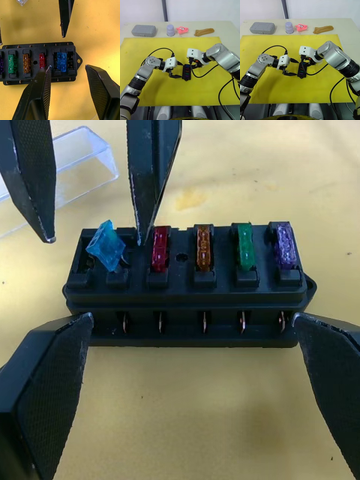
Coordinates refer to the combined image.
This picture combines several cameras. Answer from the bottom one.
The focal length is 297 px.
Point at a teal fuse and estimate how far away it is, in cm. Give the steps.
Pixel: (105, 247)
Edges: (95, 233), (127, 261)
Span in pixels = √((127 - 95)² + (261 - 233)²) = 43 px
Physical span ≈ 1.7 cm
Depth = focal length × physical span / span in pixels = 297 × 1.7 / 43 = 11.7 cm
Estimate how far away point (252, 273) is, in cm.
11.3
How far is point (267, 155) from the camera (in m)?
0.205
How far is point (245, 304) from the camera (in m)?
0.116
